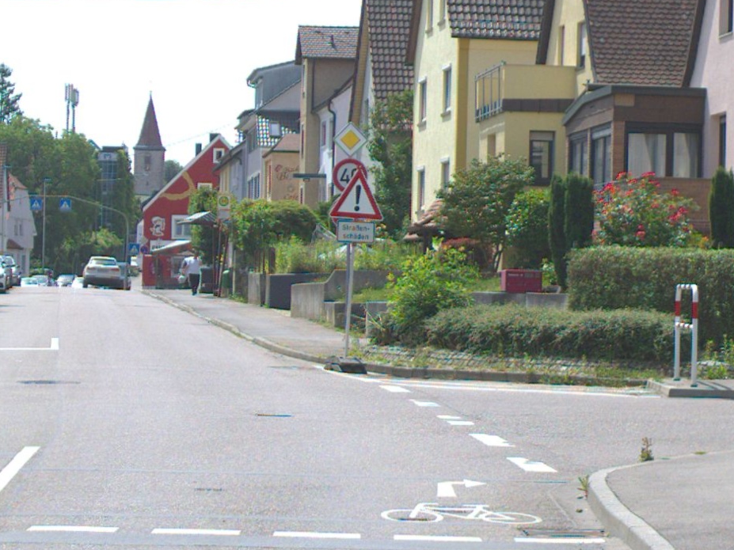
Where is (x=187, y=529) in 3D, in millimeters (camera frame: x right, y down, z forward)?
(-1079, 1524, 16283)

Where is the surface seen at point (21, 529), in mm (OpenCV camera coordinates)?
(-2065, 1517, 16209)

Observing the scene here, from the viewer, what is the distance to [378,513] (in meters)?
17.8

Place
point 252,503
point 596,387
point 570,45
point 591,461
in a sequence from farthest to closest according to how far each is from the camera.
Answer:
point 570,45 → point 596,387 → point 591,461 → point 252,503

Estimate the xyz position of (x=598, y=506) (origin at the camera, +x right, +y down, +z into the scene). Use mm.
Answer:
(1587, 1579, 18591)

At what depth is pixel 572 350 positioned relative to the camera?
3793cm

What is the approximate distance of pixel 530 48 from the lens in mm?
80002

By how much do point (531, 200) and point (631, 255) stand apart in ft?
71.7

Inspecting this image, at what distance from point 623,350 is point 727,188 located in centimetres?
1581

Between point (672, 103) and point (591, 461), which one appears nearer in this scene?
point (591, 461)

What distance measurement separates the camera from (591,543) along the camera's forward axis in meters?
16.2

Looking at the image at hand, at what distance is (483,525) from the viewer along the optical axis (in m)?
17.3

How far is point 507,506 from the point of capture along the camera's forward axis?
737 inches

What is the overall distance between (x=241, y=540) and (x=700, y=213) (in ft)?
100

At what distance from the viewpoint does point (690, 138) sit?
5477 centimetres

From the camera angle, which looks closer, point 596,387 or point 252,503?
point 252,503

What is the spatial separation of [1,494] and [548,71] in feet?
164

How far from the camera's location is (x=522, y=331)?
126 feet

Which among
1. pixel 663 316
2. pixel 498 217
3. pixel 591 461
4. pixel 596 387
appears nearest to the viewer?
pixel 591 461

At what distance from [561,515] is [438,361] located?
2197 centimetres

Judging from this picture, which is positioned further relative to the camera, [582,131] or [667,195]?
[582,131]

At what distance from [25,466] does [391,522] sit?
4840mm

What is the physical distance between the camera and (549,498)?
19.3 meters
